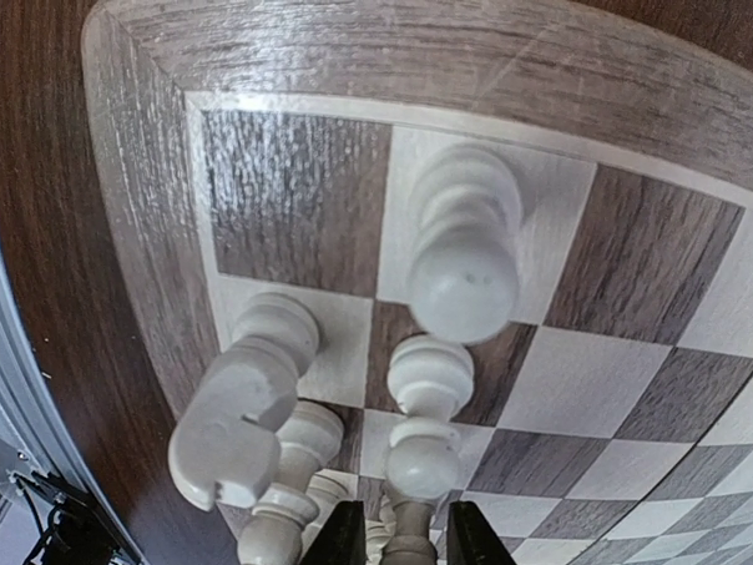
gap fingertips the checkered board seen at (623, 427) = 57mm
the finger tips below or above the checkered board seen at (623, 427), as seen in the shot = below
